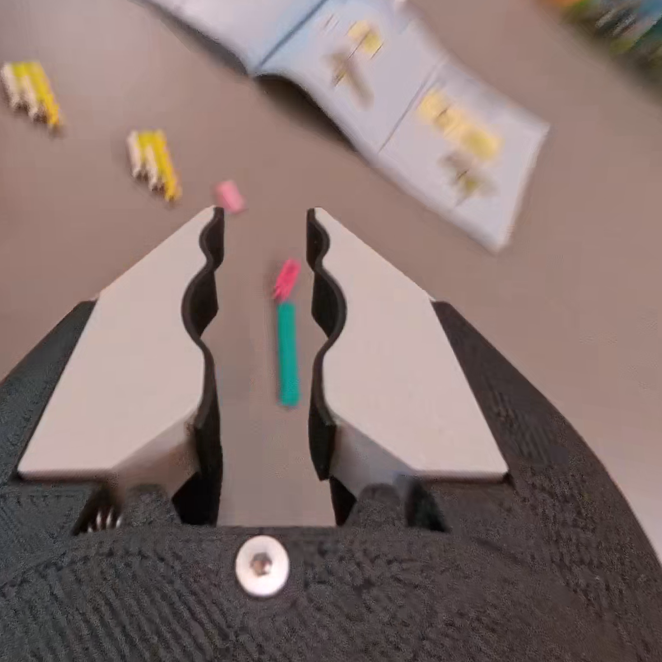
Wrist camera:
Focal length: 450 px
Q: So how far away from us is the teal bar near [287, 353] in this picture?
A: approx. 22 cm
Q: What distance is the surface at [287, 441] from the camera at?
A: approx. 21 cm
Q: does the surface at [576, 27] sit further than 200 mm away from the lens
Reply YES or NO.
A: YES
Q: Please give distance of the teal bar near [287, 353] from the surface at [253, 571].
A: approx. 16 cm
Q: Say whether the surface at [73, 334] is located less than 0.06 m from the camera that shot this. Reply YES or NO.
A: NO
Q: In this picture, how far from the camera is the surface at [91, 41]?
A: approx. 21 cm
